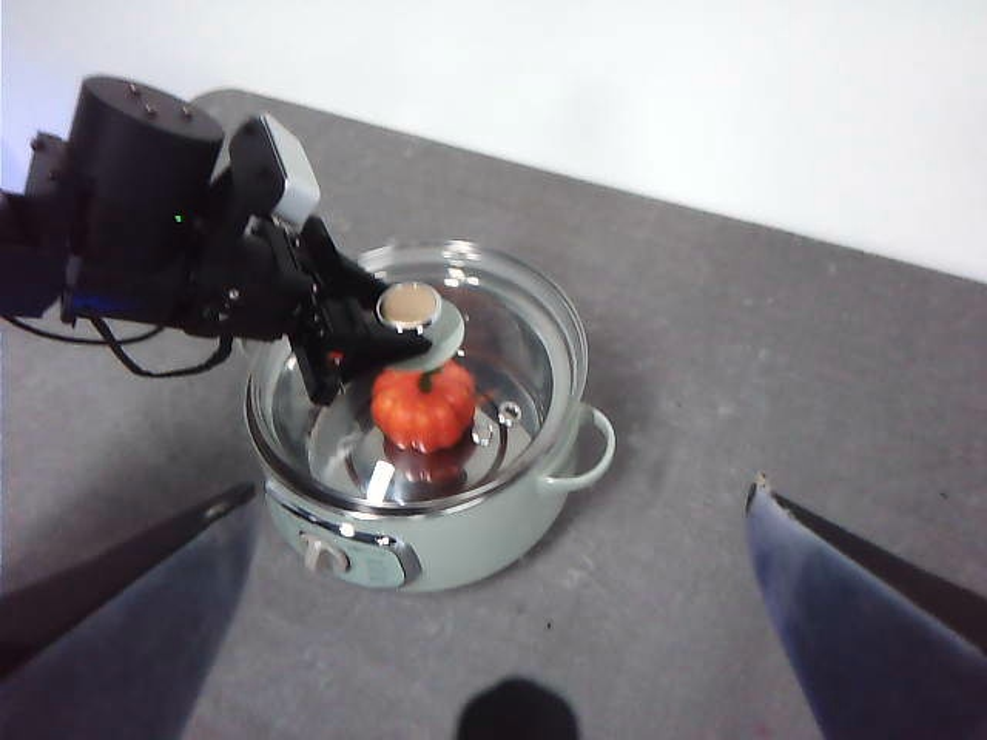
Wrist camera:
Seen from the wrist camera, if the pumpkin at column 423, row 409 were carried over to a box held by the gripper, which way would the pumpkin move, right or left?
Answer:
right
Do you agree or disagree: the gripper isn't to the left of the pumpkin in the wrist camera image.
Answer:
agree
